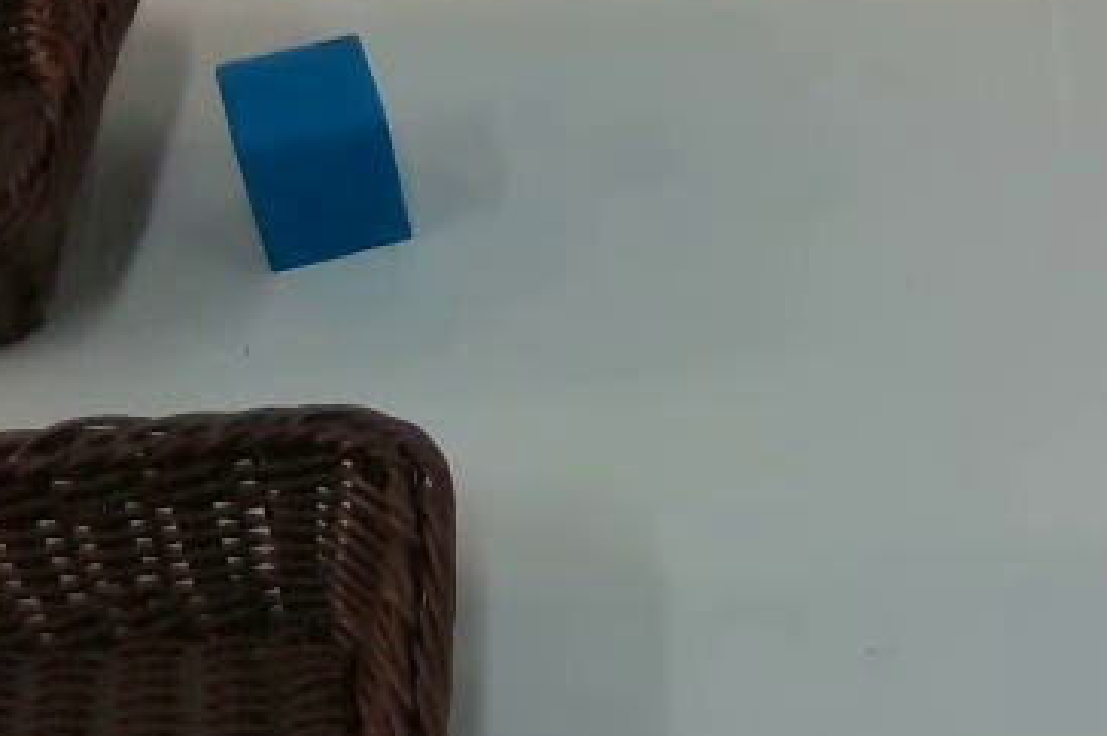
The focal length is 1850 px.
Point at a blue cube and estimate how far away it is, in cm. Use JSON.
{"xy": [314, 147], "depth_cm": 58.7}
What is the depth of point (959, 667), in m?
0.487
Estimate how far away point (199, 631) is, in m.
0.501
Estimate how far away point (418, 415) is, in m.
0.570
